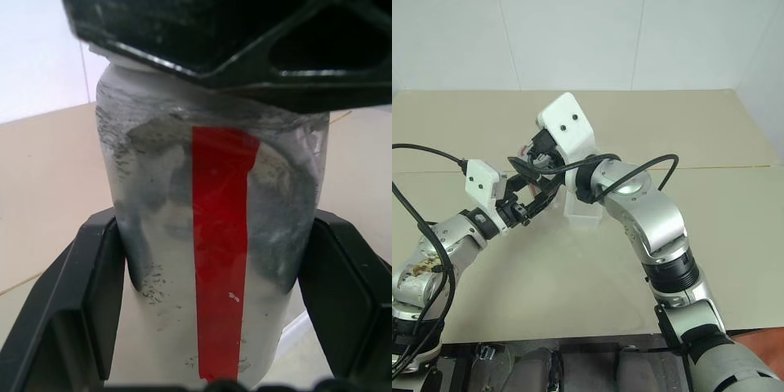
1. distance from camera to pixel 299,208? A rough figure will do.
Depth: 7 centimeters.
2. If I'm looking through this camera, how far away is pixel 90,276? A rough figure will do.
Approximately 6 centimeters.
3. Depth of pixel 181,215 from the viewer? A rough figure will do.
That's 7 centimeters.
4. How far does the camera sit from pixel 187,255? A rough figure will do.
Maybe 7 centimeters.
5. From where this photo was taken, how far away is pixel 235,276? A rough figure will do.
It's 7 centimeters away.
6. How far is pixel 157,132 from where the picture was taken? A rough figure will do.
Roughly 6 centimeters from the viewpoint.
